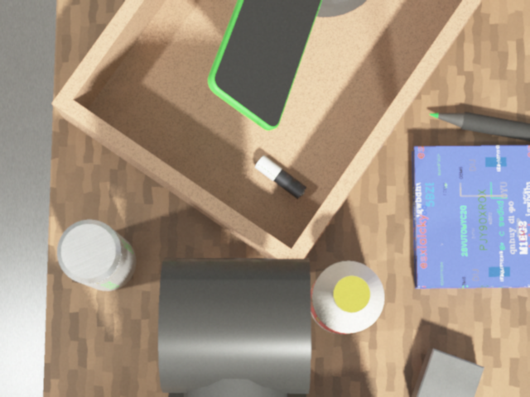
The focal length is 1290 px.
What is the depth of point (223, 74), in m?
1.072
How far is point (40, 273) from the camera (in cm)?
206.1
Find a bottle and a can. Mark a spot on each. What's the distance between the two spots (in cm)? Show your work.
Bottle: pixel (346, 298), depth ≈ 104.6 cm
Can: pixel (96, 255), depth ≈ 106.2 cm
Difference in the image plane ≈ 20.7 cm
Depth difference = 106.2 − 104.6 = 1.6 cm
Total distance = √(difference in the image plane² + depth difference²) = √(20.7² + 1.6²) = 20.8 cm
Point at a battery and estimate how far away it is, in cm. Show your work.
Position in the image: (281, 177)
Opposite edges: (258, 160), (303, 193)
Size in the image = √((303 − 258)² + (193 − 160)²) = 56 px
Real size ≈ 5.1 cm
Distance = focal length × real size / size in the image = 1290 × 5.1 / 56 = 117.5 cm
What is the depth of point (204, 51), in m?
1.216
